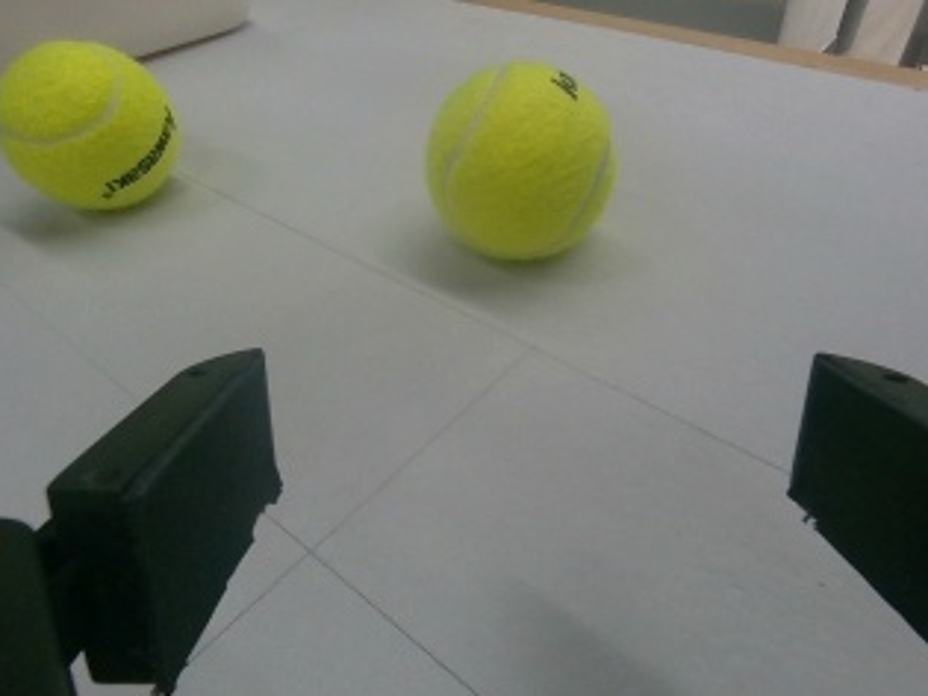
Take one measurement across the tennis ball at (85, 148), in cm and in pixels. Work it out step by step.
True size ≈ 6.4 cm
Edge pixels: (85, 42), (85, 207)
Apparent size = 207 - 42 = 165 px
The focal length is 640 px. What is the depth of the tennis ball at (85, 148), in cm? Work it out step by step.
Distance = focal length × true size / apparent size = 640 × 6.4 / 165 = 24.8 cm
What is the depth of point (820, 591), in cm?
14.4
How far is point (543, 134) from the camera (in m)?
0.198
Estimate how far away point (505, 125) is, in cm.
19.8
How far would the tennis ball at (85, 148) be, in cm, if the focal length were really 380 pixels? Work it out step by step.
Distance = focal length × true size / apparent size = 380 × 6.4 / 165 = 14.7 cm
